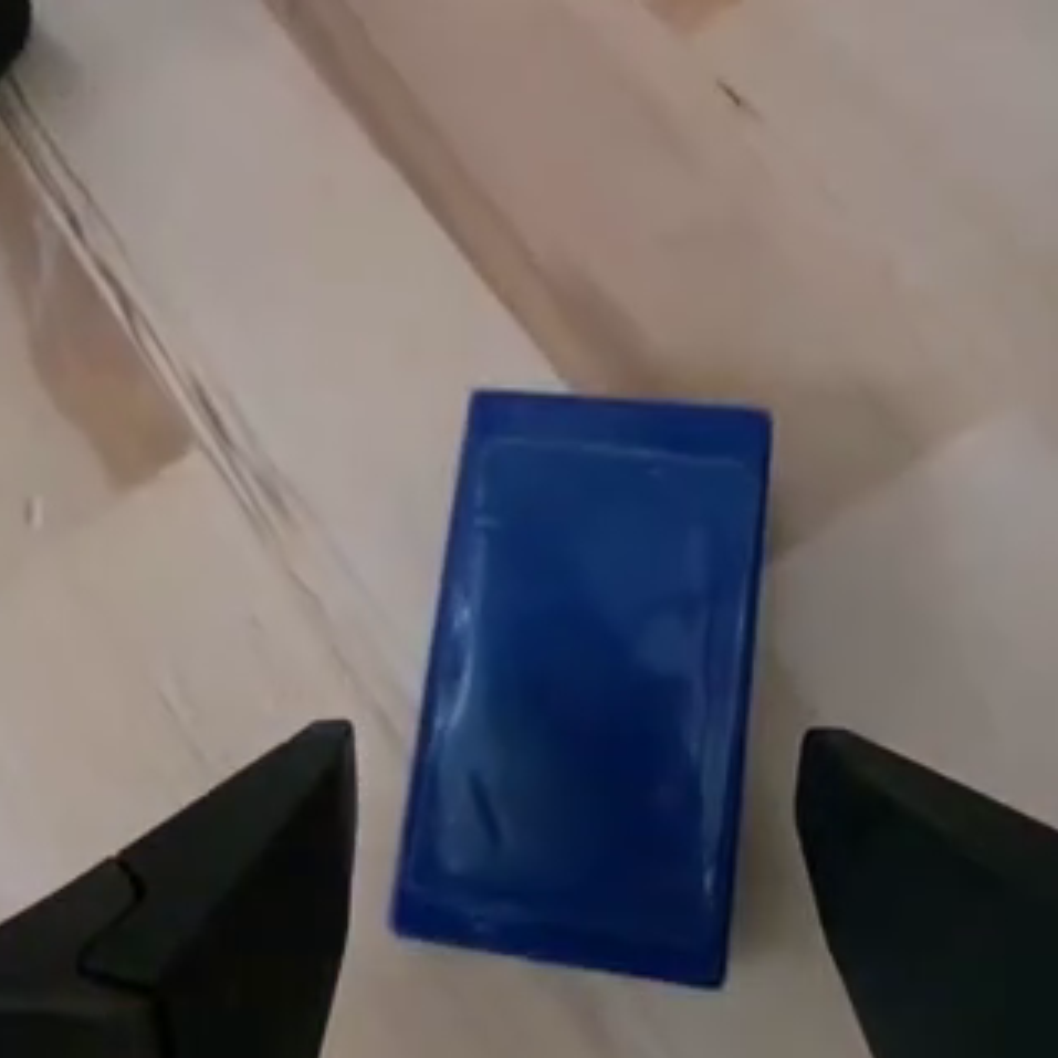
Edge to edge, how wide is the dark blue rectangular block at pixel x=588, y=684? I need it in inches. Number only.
1.3
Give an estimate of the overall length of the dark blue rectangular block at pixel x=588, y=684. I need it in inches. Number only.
2.4
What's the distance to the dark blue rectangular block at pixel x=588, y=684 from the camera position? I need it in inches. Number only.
4.4
